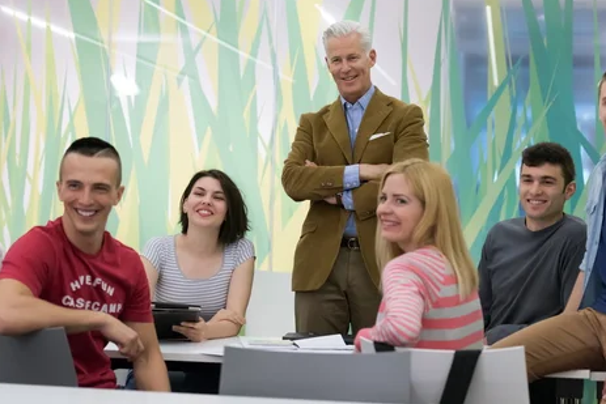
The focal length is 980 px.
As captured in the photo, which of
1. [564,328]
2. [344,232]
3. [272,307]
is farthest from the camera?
[272,307]

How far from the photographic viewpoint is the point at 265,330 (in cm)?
468

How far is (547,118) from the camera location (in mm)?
5161

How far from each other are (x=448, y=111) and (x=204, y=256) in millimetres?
2012

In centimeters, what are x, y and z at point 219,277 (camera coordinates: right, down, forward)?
(-32, 29, 376)

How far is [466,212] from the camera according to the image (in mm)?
5288

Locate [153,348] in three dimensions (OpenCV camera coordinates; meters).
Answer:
(-0.39, 0.39, 2.60)

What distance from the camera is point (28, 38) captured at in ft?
19.5

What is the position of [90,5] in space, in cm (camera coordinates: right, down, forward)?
(-126, -117, 585)

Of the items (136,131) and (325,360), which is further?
(136,131)

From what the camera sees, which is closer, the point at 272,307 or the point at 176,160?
the point at 272,307

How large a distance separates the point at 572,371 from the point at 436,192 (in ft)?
2.51

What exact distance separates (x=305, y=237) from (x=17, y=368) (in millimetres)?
1684

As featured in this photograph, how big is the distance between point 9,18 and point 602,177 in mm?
4105

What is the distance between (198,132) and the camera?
5.70 metres

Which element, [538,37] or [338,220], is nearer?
[338,220]

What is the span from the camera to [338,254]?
12.0 feet

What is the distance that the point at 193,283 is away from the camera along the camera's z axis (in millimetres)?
3726

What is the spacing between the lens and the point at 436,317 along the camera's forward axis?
2.34 m

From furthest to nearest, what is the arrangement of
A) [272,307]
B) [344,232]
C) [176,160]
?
[176,160], [272,307], [344,232]

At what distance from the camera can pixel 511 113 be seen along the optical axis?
5203mm

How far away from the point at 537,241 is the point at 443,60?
200 centimetres

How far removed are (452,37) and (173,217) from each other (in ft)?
6.21
